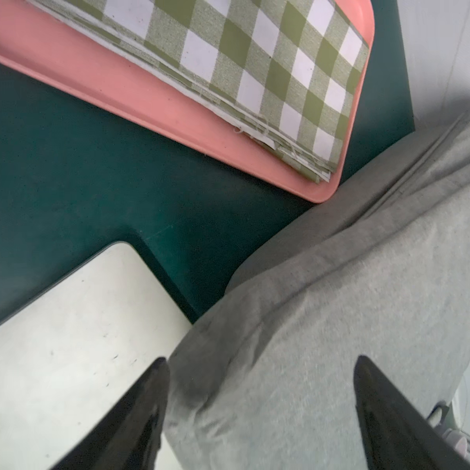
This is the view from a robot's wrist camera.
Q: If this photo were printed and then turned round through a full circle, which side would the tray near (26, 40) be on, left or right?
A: Left
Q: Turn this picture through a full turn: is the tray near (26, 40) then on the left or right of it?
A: Left
